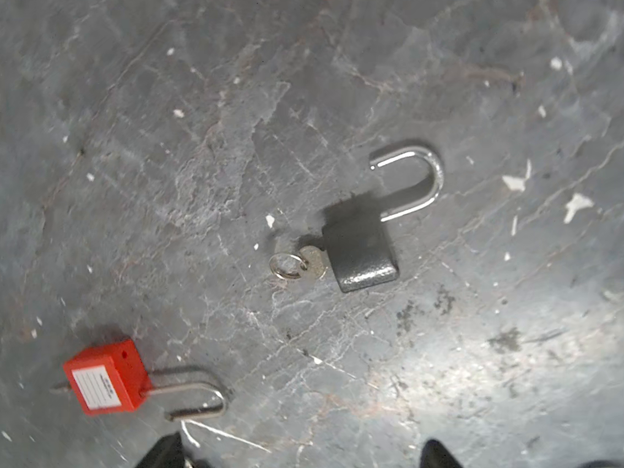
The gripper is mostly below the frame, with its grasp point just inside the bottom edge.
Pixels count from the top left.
how far forward must the claw go to be level with the ringed key at (304, 261)
Answer in a sentence. -> Along the tool axis, the ringed key at (304, 261) sits beyond the tool tip by 10.0 cm.
Find the depth of the small black padlock at (361, 250). Answer in a sentence. -> The small black padlock at (361, 250) is at a depth of 16.7 cm.
Lateral offset direction of the small black padlock at (361, 250) relative to the TCP: left or right? Answer in a sentence. -> To center on the small black padlock at (361, 250), the arm must translate right.
How far left/right must the TCP travel to sit in line with the ringed key at (304, 261)? Answer in a sentence. -> Centering the tool tip on the ringed key at (304, 261) calls for a sideways translation of 0.4 cm to the right.
